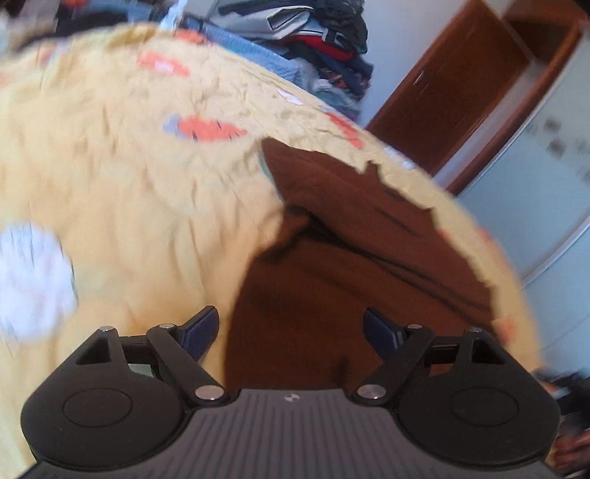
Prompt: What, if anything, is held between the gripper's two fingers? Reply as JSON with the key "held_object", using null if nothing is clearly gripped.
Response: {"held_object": null}

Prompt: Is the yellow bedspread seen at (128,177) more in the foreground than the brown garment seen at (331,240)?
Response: Yes

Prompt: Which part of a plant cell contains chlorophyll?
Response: The chloroplast

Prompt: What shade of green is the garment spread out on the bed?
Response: The garment on the bed is brown, not green.

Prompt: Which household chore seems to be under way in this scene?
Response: It looks like clothing is being folded on a bed.

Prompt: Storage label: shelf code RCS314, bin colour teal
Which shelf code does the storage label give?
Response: RCS314

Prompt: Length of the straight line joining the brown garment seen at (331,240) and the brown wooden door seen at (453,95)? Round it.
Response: 2.71 m

